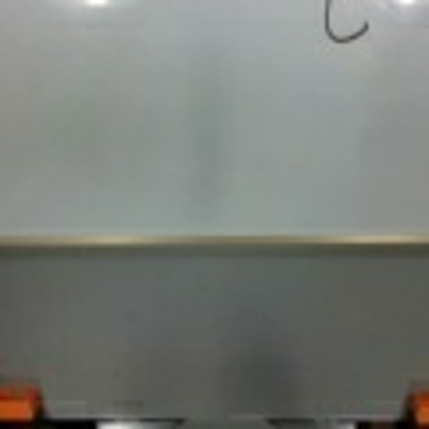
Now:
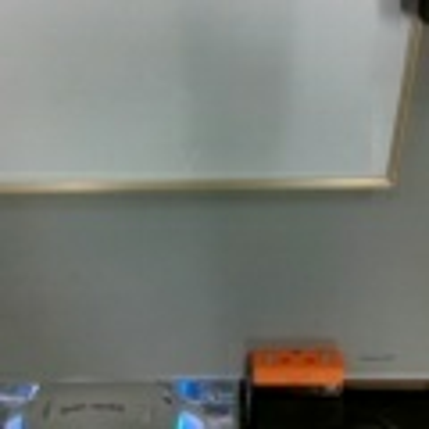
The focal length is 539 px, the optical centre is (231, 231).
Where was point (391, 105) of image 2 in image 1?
out of view
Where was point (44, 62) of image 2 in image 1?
[287, 140]
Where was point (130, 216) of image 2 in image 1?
[325, 266]
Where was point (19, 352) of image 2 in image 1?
[208, 388]
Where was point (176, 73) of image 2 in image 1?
[391, 148]
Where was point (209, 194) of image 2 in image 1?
[396, 248]
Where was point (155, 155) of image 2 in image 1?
[360, 214]
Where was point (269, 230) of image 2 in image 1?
out of view
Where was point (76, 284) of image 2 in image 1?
[269, 326]
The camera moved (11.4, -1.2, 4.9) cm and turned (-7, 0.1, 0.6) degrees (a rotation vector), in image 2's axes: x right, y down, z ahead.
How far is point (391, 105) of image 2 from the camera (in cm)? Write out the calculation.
Same point in image 1: out of view, so can't triangulate
Depth by eye ≈ 25.9 cm
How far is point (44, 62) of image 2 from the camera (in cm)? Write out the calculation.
Same point in image 1: (287, 140)
Lens distortion: small
Without the rotation = (287, 140) rotated by (7, -0.1, -0.6) degrees = (286, 70)
Shift in x = 286 - 44 = 242 px
Pixels from centre = 286 - 231 = 55 px
Depth = (focal length * move right - pixels from centre * move ahead) / shift = (539 * 11.4 - 55 * 4.9) / 242 = (6144.6 - 269.5) / 242 = 5875.1 / 242 = 24.3 cm
